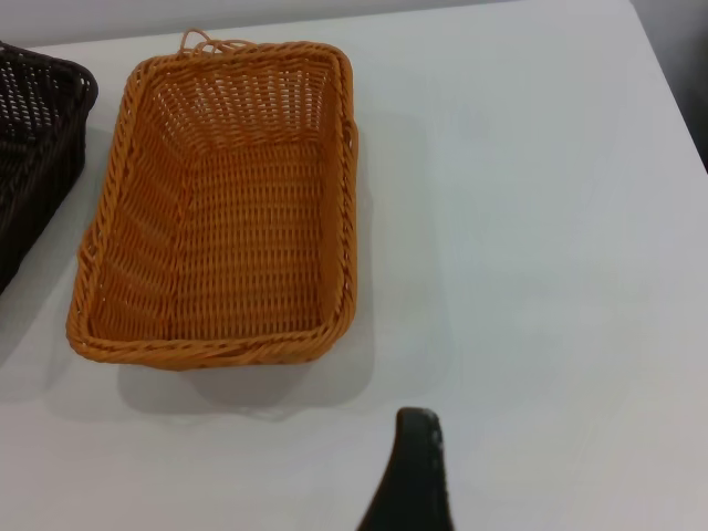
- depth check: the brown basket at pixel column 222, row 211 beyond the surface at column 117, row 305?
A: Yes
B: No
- A
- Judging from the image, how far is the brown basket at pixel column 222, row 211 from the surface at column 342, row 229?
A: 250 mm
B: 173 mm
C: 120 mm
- B
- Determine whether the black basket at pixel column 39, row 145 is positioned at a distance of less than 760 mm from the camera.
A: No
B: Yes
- B
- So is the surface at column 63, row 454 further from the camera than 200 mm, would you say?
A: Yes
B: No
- A
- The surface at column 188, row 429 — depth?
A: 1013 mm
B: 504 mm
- B
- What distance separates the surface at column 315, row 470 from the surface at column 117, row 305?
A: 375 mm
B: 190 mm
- B
